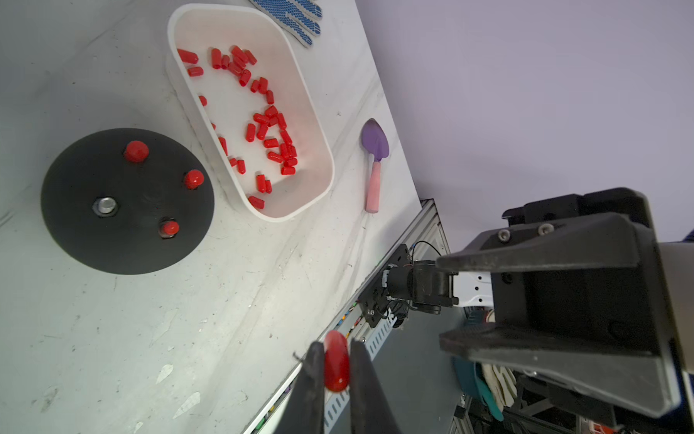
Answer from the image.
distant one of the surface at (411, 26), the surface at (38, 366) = the surface at (411, 26)
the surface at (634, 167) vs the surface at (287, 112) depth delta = 10.4 cm
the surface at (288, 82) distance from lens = 38.3 cm
